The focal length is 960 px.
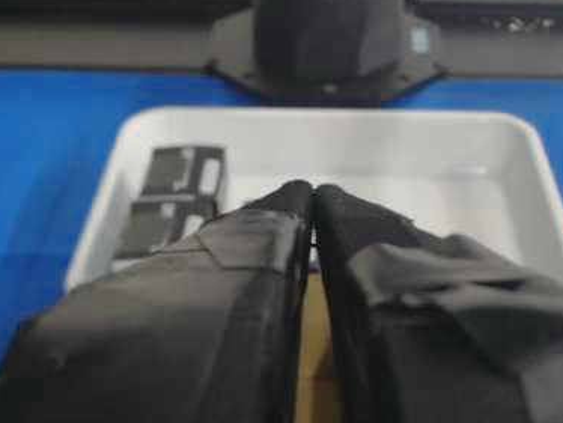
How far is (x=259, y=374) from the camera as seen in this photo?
65 mm

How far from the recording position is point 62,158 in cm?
65.1

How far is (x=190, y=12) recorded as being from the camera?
852mm

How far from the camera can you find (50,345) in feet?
0.22

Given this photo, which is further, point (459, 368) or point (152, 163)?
point (152, 163)

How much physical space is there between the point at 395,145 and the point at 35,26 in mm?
366

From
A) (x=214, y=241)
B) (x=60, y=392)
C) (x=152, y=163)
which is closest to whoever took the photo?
(x=60, y=392)

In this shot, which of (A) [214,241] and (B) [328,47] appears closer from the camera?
(A) [214,241]

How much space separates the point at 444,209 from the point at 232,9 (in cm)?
33.5

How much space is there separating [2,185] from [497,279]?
578 millimetres

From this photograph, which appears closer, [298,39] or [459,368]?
[459,368]

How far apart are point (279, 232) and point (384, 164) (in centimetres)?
55.4

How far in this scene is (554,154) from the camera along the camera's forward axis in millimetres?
668

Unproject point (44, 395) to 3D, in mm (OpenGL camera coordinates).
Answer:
(-15, -11, -61)

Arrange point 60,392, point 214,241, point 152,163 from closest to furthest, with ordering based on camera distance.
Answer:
point 60,392
point 214,241
point 152,163

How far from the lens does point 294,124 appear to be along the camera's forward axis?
2.094 ft

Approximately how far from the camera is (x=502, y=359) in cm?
6.4

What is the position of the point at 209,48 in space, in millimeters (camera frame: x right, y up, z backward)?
(-58, 132, -778)

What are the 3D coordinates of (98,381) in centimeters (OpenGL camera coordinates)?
(-1.2, -1.1, -6.2)

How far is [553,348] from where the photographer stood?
6.5cm

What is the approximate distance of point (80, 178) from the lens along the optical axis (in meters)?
0.63

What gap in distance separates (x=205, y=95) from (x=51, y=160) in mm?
133

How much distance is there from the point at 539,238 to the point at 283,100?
0.742 ft
